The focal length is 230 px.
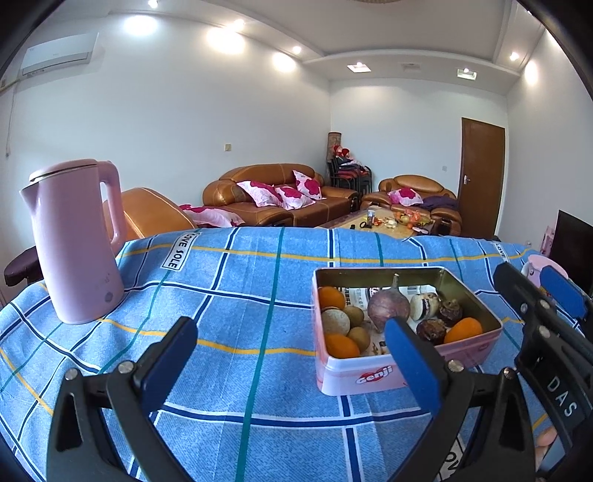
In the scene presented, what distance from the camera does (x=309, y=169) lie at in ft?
11.157

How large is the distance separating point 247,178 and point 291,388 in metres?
2.521

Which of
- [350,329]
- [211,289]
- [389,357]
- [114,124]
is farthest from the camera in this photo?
[114,124]

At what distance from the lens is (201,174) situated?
2.256m

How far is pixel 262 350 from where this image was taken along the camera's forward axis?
20.9 cm

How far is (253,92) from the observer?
2431 mm

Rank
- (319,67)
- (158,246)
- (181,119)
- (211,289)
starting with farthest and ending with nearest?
1. (319,67)
2. (181,119)
3. (158,246)
4. (211,289)

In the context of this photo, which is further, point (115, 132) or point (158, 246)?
point (115, 132)

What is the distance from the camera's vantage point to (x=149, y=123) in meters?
1.590

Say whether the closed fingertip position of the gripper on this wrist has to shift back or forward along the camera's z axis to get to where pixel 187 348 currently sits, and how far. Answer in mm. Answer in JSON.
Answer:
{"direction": "back", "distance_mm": 41}

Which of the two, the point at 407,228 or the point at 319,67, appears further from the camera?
the point at 319,67

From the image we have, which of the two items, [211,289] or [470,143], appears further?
[470,143]

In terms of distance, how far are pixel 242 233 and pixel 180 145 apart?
2.181 m

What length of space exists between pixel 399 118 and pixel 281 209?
10.271 feet

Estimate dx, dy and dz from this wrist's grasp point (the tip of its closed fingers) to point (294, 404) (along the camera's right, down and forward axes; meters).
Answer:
(0.004, 0.088, 0.025)

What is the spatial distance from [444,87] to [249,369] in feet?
15.619

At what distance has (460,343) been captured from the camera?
14.5 centimetres

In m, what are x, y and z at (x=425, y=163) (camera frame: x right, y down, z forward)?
(2.396, -1.596, 3.264)

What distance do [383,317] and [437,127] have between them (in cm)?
432.5

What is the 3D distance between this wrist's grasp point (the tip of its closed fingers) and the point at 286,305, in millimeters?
154

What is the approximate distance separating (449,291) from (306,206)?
2.323m

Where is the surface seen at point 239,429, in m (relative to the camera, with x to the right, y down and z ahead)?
(-0.038, 0.129, 0.128)

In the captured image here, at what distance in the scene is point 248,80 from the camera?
229.3cm

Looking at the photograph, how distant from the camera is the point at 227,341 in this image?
0.217 metres

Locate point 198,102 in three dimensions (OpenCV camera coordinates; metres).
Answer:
(-0.992, -1.637, 1.914)

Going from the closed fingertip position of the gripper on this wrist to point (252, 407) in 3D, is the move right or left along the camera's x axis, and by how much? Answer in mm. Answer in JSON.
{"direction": "left", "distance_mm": 29}

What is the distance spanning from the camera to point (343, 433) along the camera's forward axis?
0.127 meters
